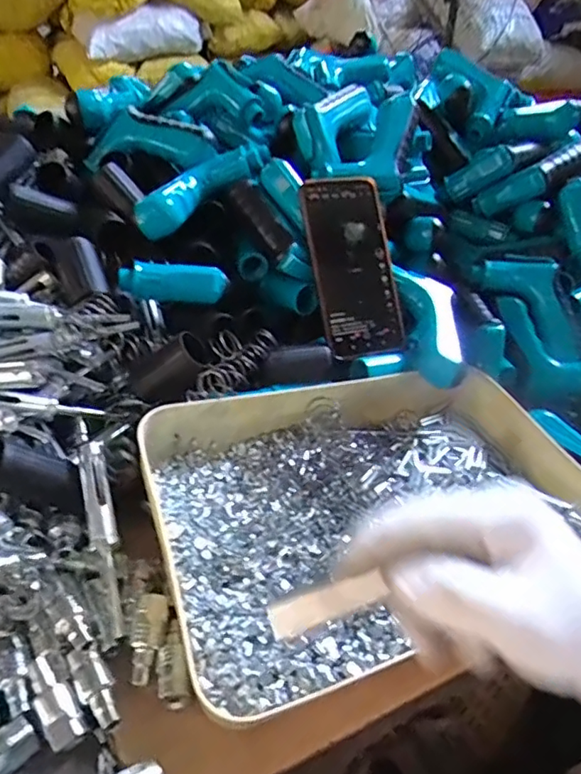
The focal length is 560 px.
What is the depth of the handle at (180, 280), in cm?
46.5
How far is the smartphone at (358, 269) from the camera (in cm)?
50.4
